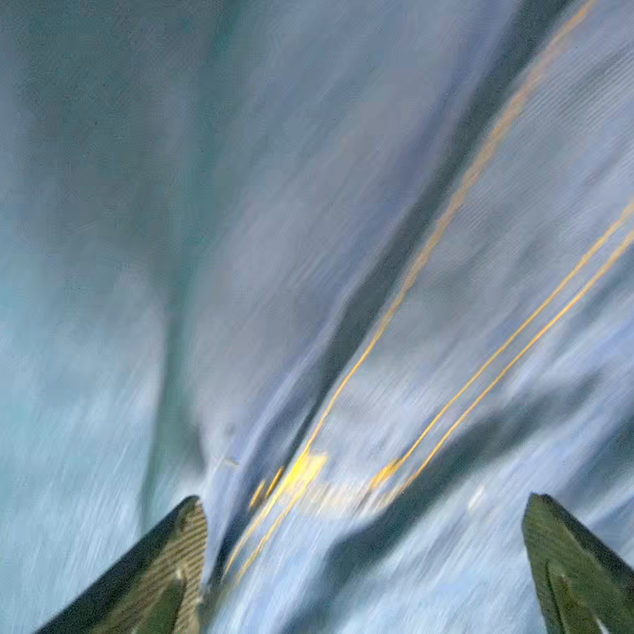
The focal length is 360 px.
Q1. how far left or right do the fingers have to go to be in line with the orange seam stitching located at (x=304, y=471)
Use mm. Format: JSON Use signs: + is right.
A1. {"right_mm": -22}

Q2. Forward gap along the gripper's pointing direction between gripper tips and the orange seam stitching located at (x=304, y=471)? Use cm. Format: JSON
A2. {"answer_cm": 3.9}

